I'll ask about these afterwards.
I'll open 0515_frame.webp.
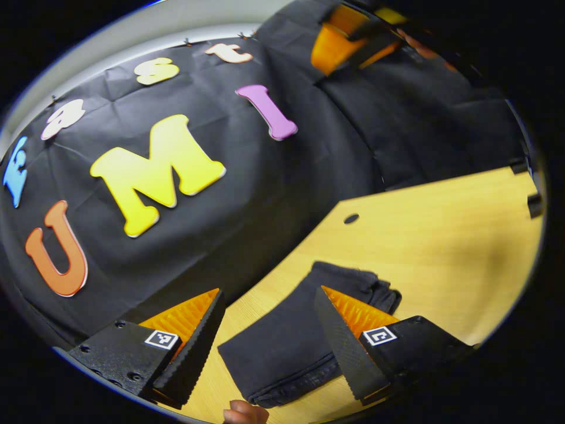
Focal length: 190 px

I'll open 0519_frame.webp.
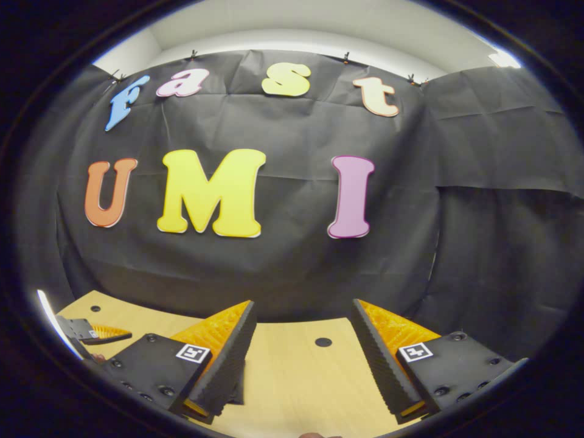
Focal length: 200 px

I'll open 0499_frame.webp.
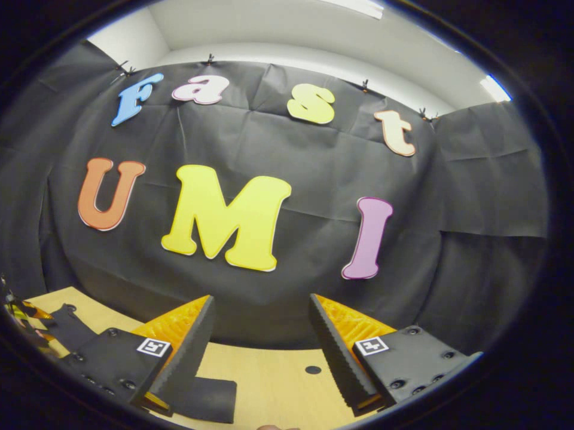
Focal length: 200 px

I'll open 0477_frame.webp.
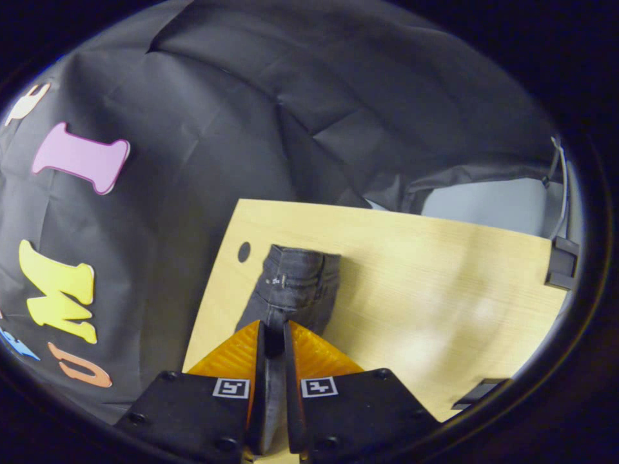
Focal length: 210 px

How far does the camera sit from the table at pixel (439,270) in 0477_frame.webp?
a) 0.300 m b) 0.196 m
b)
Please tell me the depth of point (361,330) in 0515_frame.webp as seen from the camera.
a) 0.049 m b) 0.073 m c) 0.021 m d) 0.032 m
b)
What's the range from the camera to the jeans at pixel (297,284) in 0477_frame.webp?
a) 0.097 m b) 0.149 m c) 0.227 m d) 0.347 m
b)
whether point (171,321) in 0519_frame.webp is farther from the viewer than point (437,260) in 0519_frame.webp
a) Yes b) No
b)
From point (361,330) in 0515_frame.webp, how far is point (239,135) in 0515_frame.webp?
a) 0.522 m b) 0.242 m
a)
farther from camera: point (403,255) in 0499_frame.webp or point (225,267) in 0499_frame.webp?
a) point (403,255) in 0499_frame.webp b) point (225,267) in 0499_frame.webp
a)
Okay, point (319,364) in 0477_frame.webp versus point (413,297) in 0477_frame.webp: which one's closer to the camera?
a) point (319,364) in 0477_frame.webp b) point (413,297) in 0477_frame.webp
a)
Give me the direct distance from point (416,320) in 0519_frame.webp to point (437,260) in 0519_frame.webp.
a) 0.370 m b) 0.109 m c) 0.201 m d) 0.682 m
a)
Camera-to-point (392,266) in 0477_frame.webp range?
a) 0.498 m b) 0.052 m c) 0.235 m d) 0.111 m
c)
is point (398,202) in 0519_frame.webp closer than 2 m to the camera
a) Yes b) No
a)
